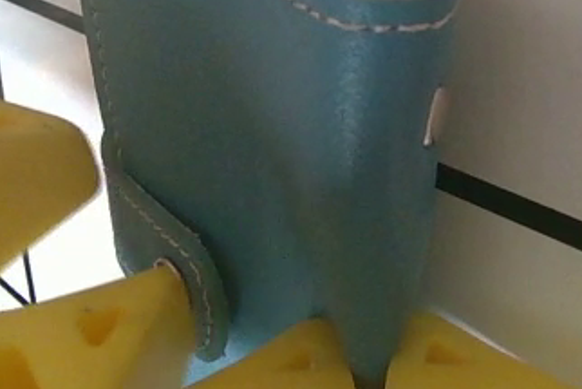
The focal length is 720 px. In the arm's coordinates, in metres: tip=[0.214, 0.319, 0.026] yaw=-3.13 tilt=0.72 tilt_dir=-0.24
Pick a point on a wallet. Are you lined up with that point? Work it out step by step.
Wallet: at (272, 51)
Spot straight below the gripper: (436, 311)
Error right in the image ≈ -0.005 m
Error up in the image ≈ 0.043 m
Image right, in the arm's axes = (cos(yaw), sin(yaw)) = (cos(-3.13), sin(-3.13)) = (-1.000, -0.012)
Image up, in the arm's axes = (-sin(yaw), cos(yaw)) = (0.012, -1.000)
Move = error right · image right + error up · image up = -0.005 · (-1.000, -0.012) + 0.043 · (0.012, -1.000) = (0.006, -0.043) m
Goal = tip + move = (0.214, 0.319) + (0.006, -0.043) = (0.220, 0.276) m
Distance to move = √(0.006² + (-0.043)²) = 0.043 m
Lined up (within 0.02 m)? 0.043 ≥ 0.02, so no
